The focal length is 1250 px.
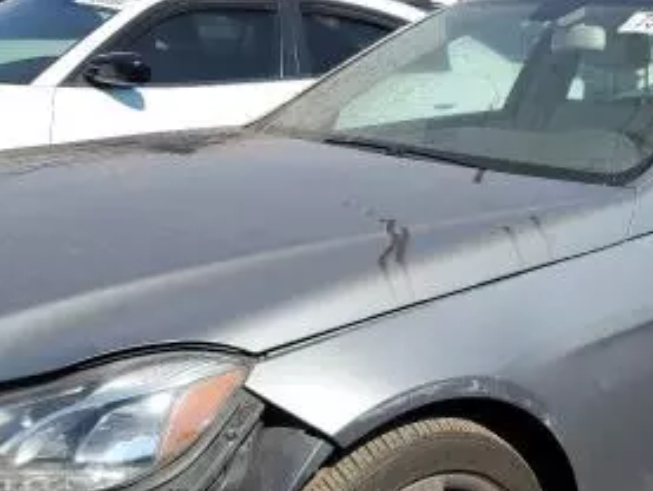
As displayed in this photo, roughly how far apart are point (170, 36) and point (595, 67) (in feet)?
10.4

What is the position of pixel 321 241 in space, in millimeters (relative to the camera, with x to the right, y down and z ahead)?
(-8, -6, 2592)

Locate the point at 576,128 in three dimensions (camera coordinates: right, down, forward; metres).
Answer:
(0.66, -0.31, 3.29)

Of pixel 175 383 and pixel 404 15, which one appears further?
pixel 404 15

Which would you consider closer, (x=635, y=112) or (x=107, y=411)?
(x=107, y=411)

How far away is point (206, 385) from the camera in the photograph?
229 centimetres

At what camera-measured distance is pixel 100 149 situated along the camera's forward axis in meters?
3.66

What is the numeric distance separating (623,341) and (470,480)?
0.50 m

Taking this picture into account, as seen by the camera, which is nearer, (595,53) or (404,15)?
(595,53)

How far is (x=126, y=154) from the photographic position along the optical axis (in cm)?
354

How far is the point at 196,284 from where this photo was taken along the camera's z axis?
2.42 metres

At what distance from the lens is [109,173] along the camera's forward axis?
3260mm

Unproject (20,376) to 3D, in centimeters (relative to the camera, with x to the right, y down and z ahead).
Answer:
(-54, 23, 229)

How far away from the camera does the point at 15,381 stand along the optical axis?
90.8 inches

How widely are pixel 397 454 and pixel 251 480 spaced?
30cm

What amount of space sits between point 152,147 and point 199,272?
1285 mm

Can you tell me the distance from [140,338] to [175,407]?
0.14 m

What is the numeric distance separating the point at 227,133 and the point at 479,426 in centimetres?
168

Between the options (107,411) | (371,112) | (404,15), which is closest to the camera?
(107,411)

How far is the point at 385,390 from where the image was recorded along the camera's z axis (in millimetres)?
2390

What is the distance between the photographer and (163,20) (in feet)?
20.4

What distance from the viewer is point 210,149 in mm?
3617

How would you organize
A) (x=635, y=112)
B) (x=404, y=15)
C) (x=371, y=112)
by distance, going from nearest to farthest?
1. (x=635, y=112)
2. (x=371, y=112)
3. (x=404, y=15)
